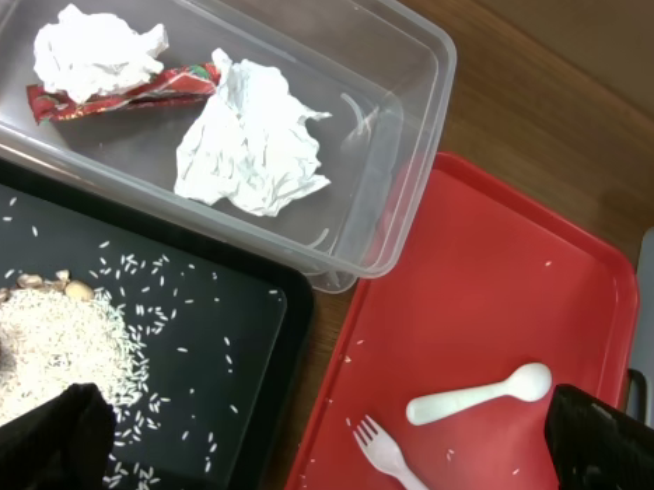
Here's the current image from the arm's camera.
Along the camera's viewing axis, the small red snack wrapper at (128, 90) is 12 in out.
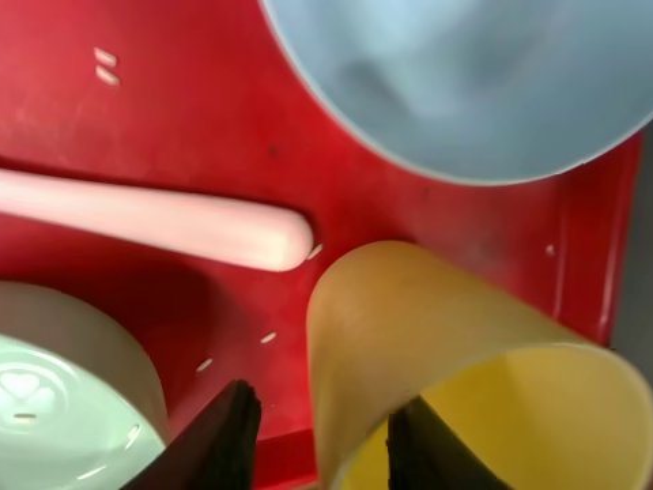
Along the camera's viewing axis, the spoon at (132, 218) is 5 in out.
